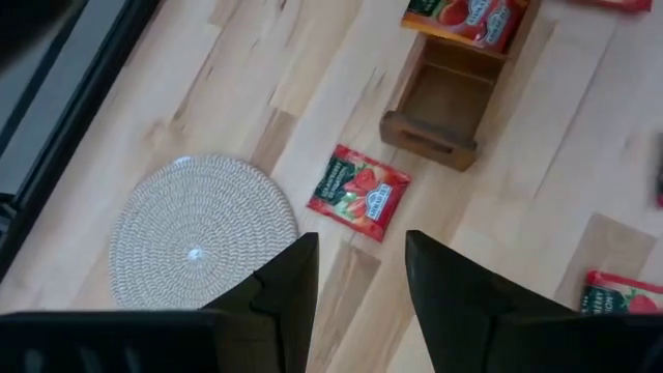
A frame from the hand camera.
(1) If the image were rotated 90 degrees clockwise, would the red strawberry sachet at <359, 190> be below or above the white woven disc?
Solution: below
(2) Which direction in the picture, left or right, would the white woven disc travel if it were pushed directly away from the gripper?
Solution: left
